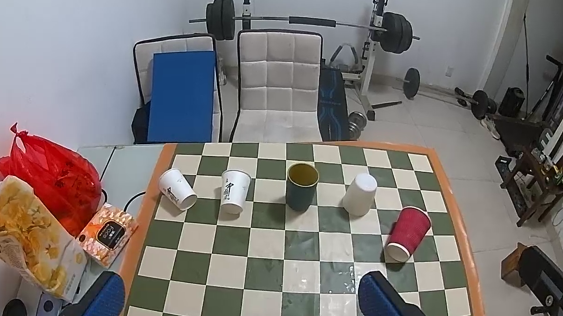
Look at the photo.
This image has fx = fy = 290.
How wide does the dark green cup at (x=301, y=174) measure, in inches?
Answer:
about 2.6 in
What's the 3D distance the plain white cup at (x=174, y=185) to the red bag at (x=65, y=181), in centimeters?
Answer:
about 27.5 cm
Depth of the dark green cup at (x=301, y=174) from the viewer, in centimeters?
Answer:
about 64.9 cm
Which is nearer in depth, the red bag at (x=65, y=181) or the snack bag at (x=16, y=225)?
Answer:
the snack bag
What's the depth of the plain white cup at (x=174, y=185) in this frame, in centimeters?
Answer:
about 67.5 cm
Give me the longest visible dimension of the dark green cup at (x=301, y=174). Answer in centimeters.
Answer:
about 11.4 cm
